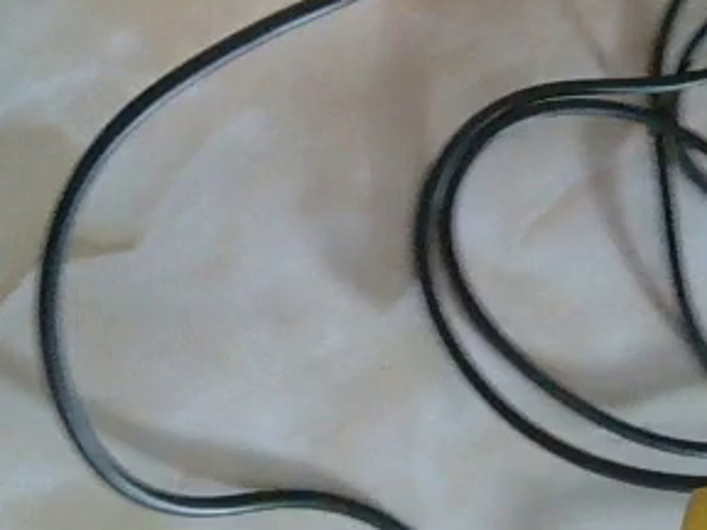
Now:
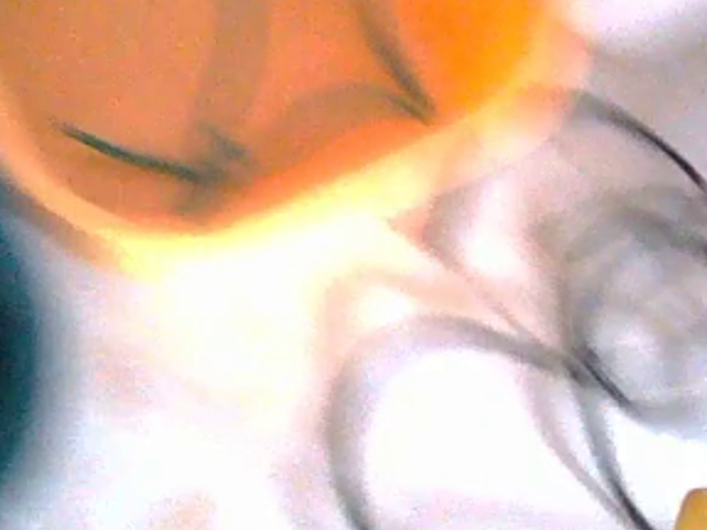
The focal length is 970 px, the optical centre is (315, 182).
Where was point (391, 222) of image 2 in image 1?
out of view
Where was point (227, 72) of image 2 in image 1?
out of view
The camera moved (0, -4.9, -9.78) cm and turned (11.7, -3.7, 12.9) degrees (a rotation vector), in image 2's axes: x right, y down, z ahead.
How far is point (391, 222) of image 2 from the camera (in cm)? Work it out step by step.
In image 1: out of view, so can't triangulate
Depth by eye ~ 30.4 cm
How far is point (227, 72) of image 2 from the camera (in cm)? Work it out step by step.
In image 1: out of view, so can't triangulate
Depth by eye ~ 30.5 cm
